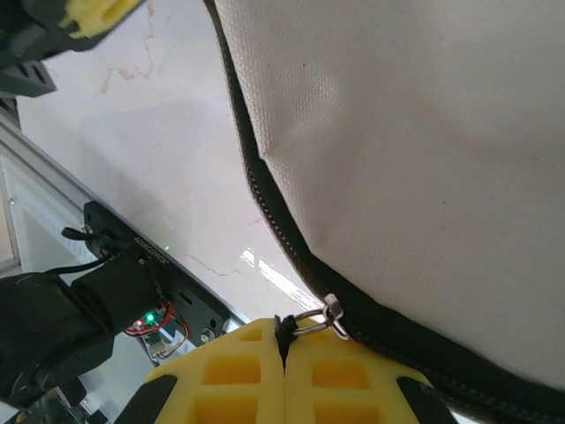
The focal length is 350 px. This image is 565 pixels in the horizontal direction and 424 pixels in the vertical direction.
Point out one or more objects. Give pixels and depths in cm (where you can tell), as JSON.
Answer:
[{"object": "metal ring", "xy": [316, 316]}, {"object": "table", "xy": [158, 159], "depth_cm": 28.2}]

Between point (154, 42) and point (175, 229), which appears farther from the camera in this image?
point (175, 229)

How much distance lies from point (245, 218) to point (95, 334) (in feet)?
0.494

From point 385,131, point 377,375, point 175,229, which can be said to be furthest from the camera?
point 175,229

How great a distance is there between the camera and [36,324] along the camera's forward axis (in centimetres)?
24.1

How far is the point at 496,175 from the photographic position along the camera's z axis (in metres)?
0.140

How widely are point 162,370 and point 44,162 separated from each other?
426mm

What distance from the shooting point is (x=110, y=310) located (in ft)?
0.947

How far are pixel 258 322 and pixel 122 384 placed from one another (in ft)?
1.884

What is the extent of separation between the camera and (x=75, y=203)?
1.299 ft

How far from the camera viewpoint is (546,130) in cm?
13.4

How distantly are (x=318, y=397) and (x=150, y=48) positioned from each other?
0.827 feet

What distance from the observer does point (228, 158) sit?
240mm

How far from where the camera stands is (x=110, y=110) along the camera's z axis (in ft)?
0.962

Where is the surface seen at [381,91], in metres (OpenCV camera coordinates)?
(0.042, -0.051, 0.145)

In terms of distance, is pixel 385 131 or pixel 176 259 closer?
pixel 385 131

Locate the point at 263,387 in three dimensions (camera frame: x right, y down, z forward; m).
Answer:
(-0.003, 0.031, 0.061)

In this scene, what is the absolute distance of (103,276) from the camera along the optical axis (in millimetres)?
302
